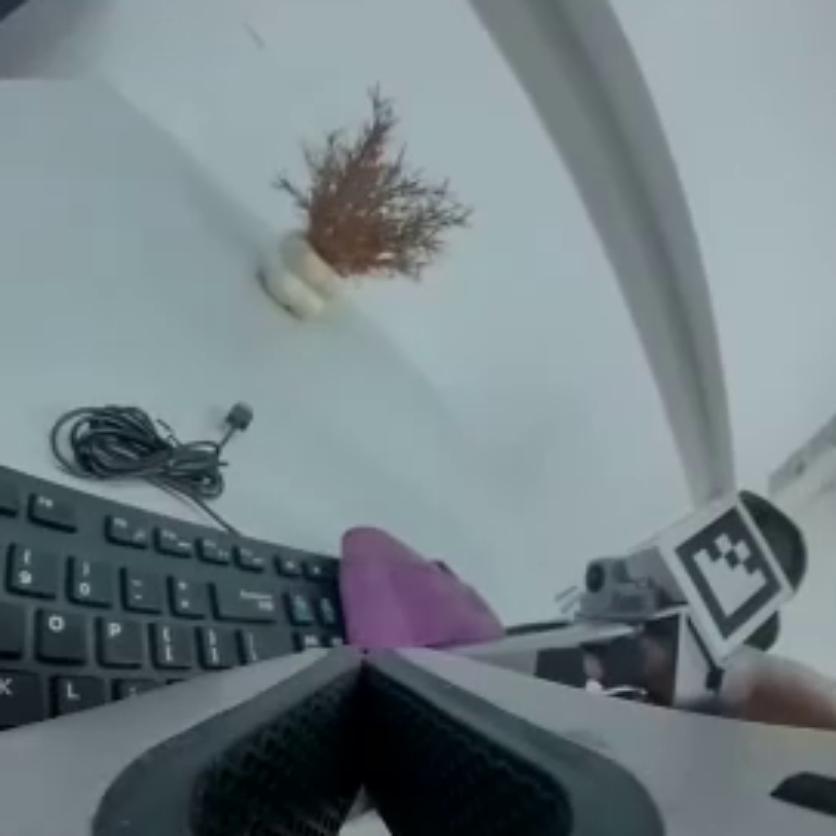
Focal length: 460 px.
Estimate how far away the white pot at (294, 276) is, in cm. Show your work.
True size ≈ 9.5 cm
Opposite edges: (272, 252), (325, 305)
Apparent size = √((325 − 272)² + (305 − 252)²) = 75 px
Distance = focal length × true size ÷ apparent size = 460 × 9.5 ÷ 75 = 58.3 cm
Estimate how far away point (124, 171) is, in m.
0.44
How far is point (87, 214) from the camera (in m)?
0.32
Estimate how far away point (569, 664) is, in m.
0.19
